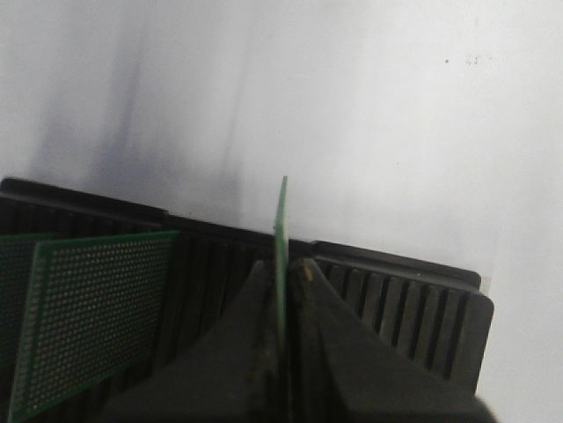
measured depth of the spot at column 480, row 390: 9.3 in
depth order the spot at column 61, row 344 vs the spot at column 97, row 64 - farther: the spot at column 97, row 64
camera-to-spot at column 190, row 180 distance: 9.6 in
